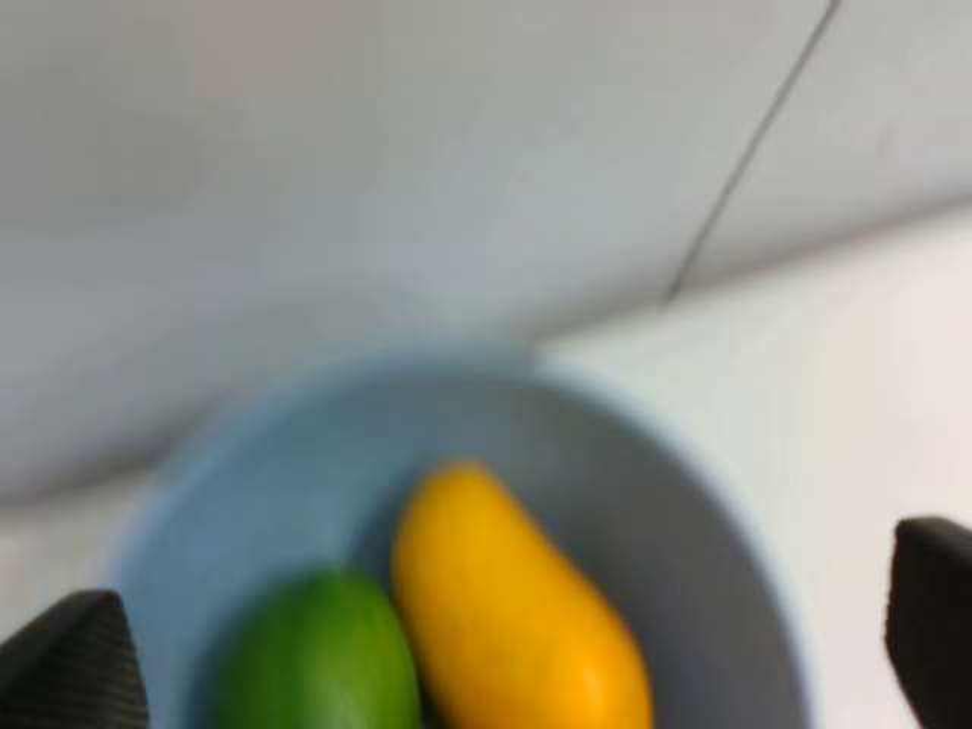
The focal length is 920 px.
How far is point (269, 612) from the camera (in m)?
0.285
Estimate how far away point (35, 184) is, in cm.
23.5
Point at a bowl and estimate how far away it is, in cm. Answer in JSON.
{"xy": [699, 532], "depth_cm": 32.2}
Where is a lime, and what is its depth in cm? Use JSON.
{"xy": [321, 661], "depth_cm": 26.6}
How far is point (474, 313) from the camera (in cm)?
39.6
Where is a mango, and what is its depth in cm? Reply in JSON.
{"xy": [517, 609], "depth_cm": 29.2}
